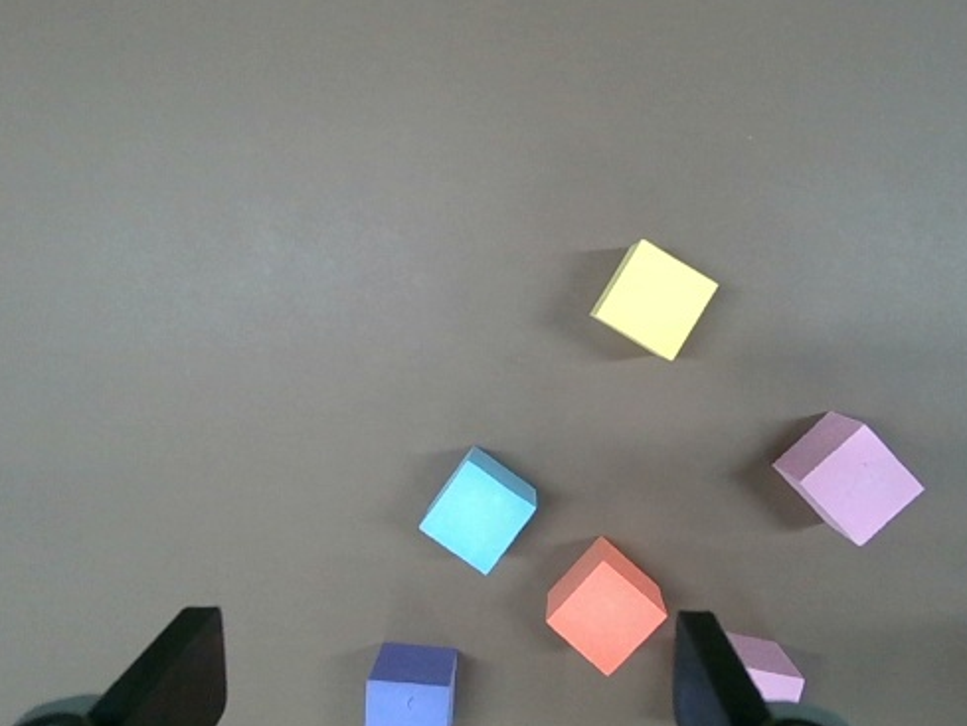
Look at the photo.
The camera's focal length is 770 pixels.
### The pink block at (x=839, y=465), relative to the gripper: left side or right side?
right

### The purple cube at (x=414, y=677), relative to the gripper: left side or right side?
left

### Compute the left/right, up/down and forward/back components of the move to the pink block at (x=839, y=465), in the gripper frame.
right by 0.244 metres, then down by 0.038 metres, then forward by 0.357 metres

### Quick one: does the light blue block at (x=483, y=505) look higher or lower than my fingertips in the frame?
higher

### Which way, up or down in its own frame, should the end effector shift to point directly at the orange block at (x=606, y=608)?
down

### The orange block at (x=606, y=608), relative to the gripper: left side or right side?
right

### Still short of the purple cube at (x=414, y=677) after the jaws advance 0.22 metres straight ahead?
yep

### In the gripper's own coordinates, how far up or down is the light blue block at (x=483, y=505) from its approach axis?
down by 0.069 metres

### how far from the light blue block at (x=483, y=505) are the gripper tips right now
about 0.375 metres

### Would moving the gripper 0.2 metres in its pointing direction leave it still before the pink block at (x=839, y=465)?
yep

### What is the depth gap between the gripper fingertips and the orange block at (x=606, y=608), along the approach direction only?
about 0.363 metres

